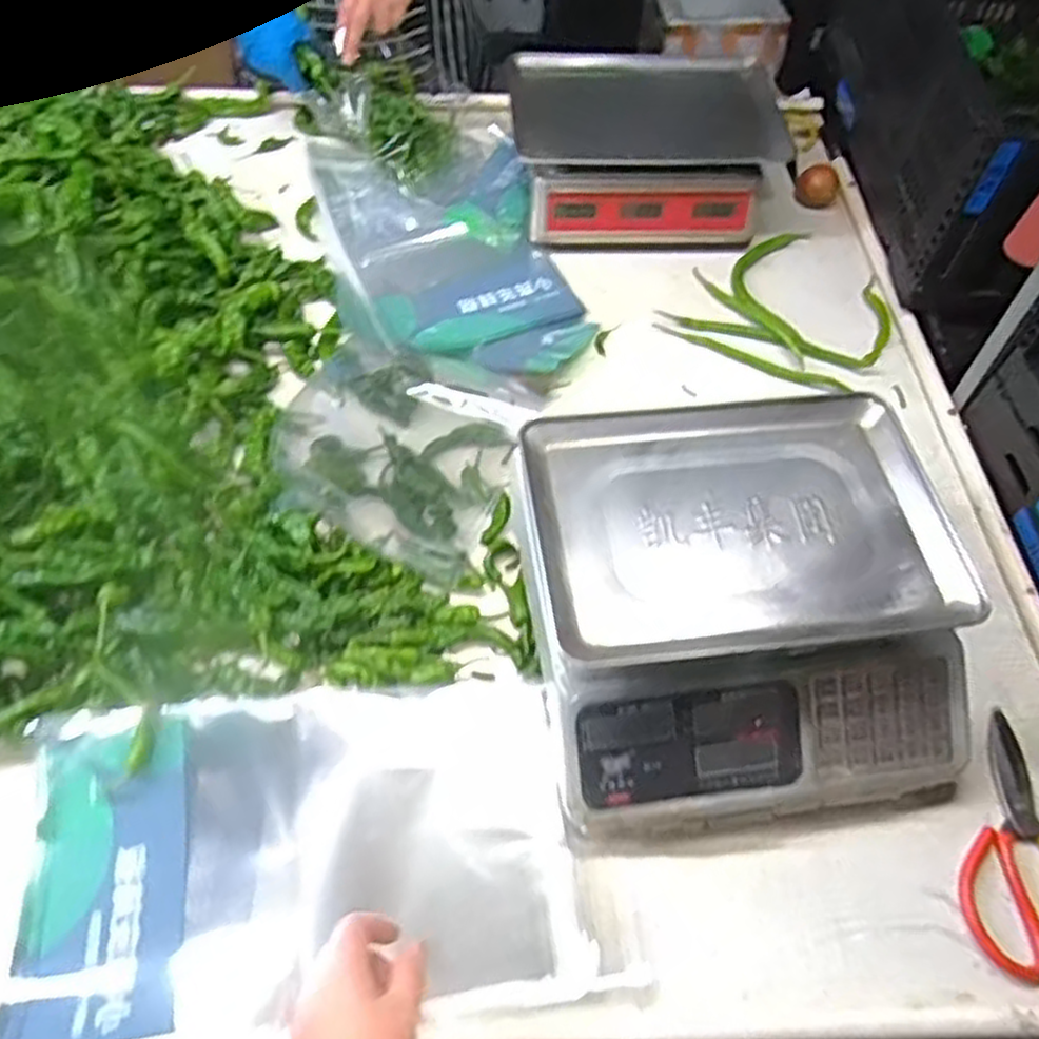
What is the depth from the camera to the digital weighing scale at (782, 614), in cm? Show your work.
Opposite edges: (531, 609), (988, 609)
Actual size parallel to the image plane ≈ 38.8 cm
Size in the image = 988 − 531 = 457 px
Focal length ≈ 830 px
Distance from the camera = focal length × actual size / size in the image = 830 × 38.8 / 457 = 70.5 cm
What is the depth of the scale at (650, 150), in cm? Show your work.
Opposite edges: (516, 150), (793, 150)
Actual size parallel to the image plane ≈ 36.2 cm
Size in the image = 793 − 516 = 277 px
Distance from the camera = focal length × actual size / size in the image = 830 × 36.2 / 277 = 108.5 cm
